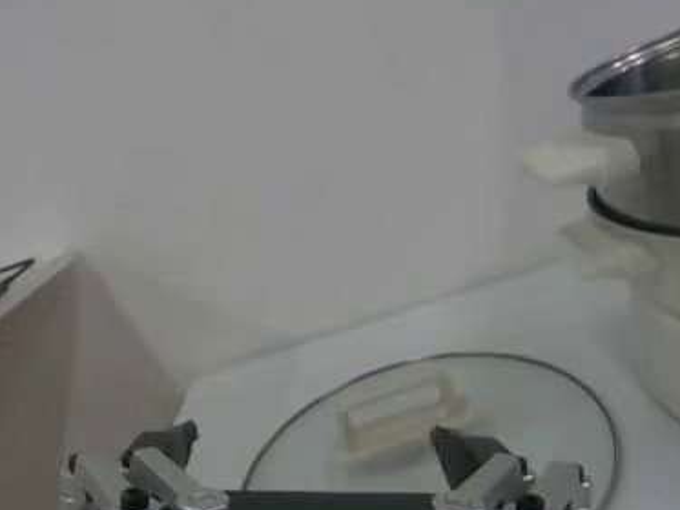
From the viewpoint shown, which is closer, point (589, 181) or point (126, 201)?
point (589, 181)

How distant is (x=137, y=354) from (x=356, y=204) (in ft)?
1.091

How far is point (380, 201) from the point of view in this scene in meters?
0.676

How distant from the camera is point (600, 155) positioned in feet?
1.130

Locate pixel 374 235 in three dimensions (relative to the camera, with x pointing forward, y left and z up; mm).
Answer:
(687, -37, 21)

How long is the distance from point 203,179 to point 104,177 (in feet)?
0.376

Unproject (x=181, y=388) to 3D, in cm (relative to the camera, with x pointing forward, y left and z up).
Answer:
(75.0, 20.5, -17.2)

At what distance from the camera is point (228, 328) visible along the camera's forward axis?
2.374 ft

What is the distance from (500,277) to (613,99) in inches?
15.18

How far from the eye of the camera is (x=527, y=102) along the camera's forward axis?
64.4cm

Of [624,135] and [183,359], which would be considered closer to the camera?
[624,135]

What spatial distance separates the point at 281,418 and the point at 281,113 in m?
0.318

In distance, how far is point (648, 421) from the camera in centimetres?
41.8

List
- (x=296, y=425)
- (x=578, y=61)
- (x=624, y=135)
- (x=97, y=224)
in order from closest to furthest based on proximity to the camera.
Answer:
(x=624, y=135)
(x=296, y=425)
(x=578, y=61)
(x=97, y=224)

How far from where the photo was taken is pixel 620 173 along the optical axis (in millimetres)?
342

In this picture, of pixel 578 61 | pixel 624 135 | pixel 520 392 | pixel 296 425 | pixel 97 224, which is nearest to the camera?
pixel 624 135

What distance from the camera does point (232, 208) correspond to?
680 mm

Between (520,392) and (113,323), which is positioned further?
(113,323)

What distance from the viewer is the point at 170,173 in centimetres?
66.9

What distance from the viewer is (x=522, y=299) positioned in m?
0.635

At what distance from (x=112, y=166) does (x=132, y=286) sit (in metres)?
0.145

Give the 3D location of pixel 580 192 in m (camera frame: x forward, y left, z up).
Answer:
(0.672, -0.257, 0.067)

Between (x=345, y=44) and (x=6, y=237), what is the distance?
45.4 cm
